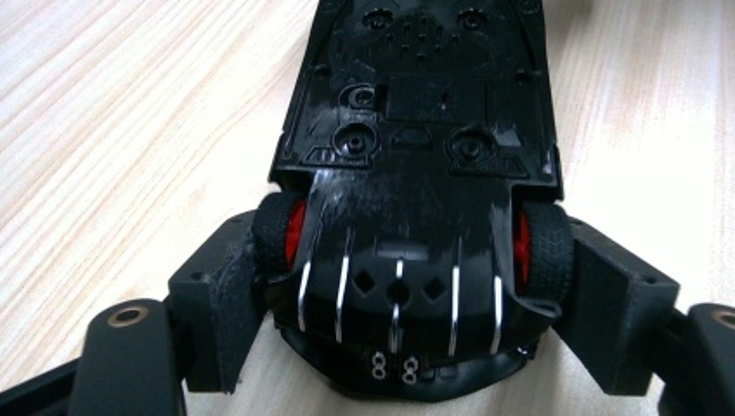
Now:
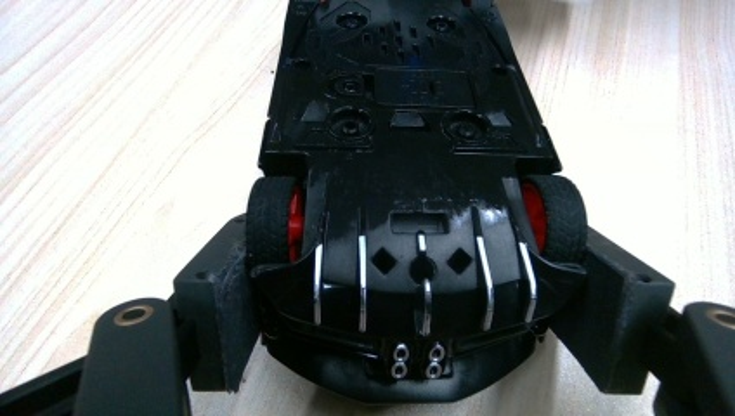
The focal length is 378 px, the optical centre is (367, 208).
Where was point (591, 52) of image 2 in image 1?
[627, 51]
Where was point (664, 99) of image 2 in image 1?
[703, 100]
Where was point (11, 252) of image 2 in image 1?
[54, 229]
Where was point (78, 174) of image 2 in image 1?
[116, 157]
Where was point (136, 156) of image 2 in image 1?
[171, 142]
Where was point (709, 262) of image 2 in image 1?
out of view
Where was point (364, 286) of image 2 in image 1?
moved
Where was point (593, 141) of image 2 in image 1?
[626, 141]
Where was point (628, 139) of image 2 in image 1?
[662, 140]
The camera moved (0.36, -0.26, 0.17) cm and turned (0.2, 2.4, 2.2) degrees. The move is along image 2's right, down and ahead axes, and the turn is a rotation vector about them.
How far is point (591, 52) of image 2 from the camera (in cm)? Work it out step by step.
Match in image 1: (627, 51)
Lens distortion: small
Corrected for the turn = (627, 51) rotated by (-0.2, -2.4, -2.2) degrees = (598, 47)
Shift in x = 598 - 591 = 7 px, too small to triangulate
Estimated depth: about 14.3 cm
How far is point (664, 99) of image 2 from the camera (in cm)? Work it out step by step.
Match in image 1: (703, 100)
Lens distortion: small
Corrected for the turn = (703, 100) rotated by (-0.2, -2.4, -2.2) degrees = (671, 93)
Shift in x = 671 - 664 = 7 px, too small to triangulate
Estimated depth: about 13.1 cm
